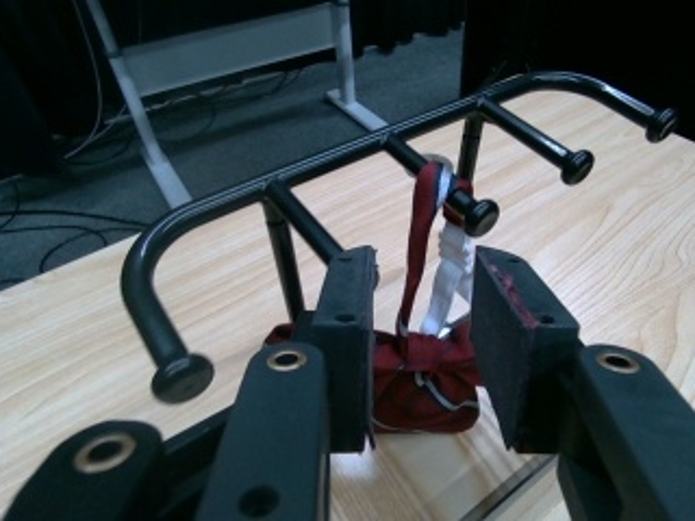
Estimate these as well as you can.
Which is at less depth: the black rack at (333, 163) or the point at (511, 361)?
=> Closer: the point at (511, 361)
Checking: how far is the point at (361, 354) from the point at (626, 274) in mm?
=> 352 millimetres or so.
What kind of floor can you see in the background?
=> Dark grey carpet
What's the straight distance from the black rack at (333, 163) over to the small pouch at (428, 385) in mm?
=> Around 126 millimetres, point to point.
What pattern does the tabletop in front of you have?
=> Light wood grain
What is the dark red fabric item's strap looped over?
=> A prong of the black rack
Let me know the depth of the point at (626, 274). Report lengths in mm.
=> Roughly 354 millimetres from the viewpoint.
